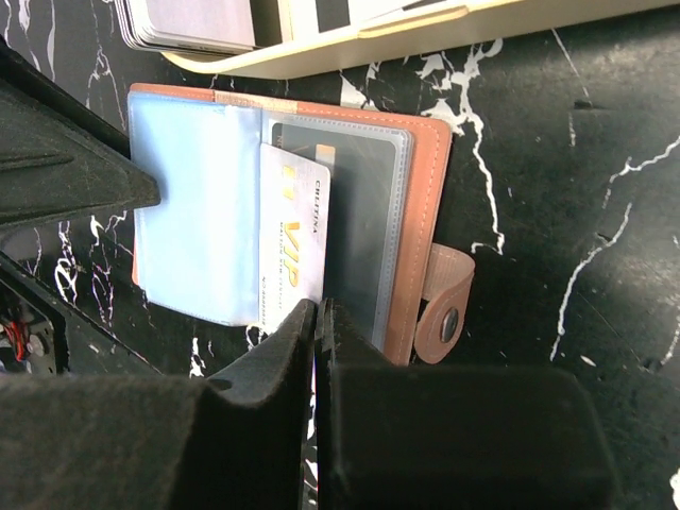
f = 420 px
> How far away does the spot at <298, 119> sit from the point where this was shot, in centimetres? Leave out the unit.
14.9
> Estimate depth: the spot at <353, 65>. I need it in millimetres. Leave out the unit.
133
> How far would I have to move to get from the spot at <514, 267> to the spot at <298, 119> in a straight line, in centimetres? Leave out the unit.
9.0
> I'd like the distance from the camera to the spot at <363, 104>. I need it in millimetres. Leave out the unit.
146
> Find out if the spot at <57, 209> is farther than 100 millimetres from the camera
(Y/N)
Y.
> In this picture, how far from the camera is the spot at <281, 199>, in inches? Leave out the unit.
6.1
